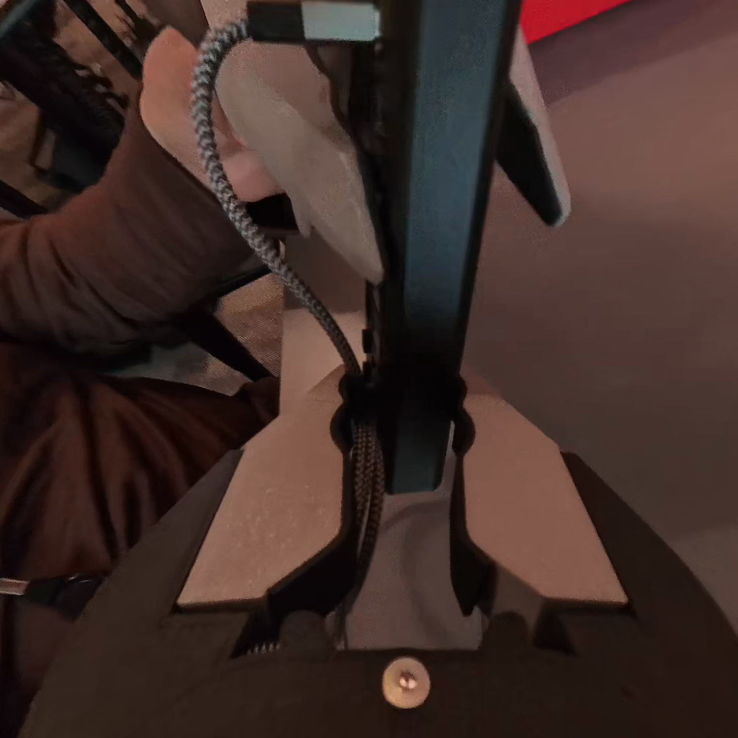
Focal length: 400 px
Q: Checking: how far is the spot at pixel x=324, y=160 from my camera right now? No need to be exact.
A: The camera is 4 in from the spot at pixel x=324, y=160.
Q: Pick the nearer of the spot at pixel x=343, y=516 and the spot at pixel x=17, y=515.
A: Going with the spot at pixel x=343, y=516.
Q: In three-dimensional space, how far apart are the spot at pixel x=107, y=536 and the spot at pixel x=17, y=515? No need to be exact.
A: Just about 2 in.
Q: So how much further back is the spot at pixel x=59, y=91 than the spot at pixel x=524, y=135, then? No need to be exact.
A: Looks like 68 in.
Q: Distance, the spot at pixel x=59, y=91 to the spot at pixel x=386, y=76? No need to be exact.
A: The distance is about 93 in.
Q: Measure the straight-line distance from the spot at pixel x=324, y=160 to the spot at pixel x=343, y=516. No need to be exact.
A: The distance is about 3 in.
